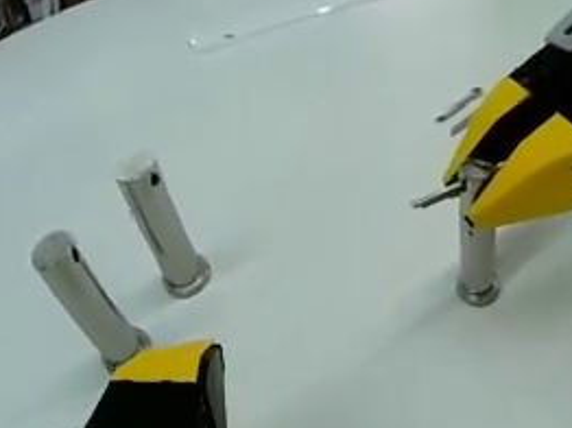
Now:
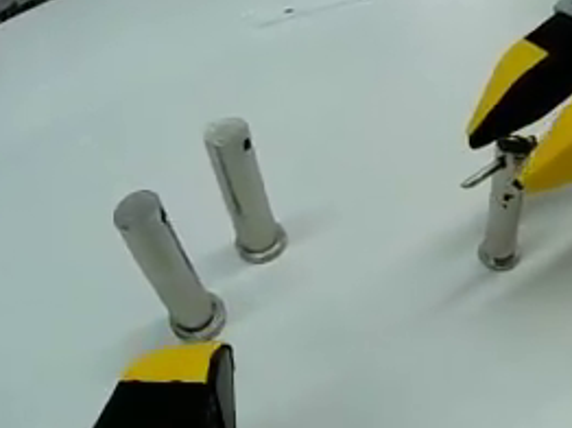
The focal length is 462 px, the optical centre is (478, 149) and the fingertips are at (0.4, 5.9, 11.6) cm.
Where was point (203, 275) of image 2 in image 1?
[126, 311]
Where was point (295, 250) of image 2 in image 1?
[222, 282]
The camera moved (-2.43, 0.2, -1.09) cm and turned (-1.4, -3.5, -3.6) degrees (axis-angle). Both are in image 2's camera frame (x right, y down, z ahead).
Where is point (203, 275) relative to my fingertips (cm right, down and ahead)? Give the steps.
In image 1: (126, 311)
Lens distortion: too large to triangulate
Depth by eye ≈ 18.0 cm
Right of the camera ≈ -12.7 cm
Down from the camera ≈ 5.8 cm
From the fingertips = (right, down, depth) - fingertips = (-12.7, 5.8, 18.0) - (0.4, 5.9, 11.6) = (-13.1, -0.1, 6.4) cm
Between the fingers? no
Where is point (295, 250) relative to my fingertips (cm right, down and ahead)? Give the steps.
In image 1: (222, 282)
Lens distortion: too large to triangulate
Depth by eye ≈ 20.0 cm
Right of the camera ≈ -8.5 cm
Down from the camera ≈ 4.7 cm
From the fingertips = (right, down, depth) - fingertips = (-8.5, 4.7, 20.0) - (0.4, 5.9, 11.6) = (-8.9, -1.2, 8.4) cm
Between the fingers? no
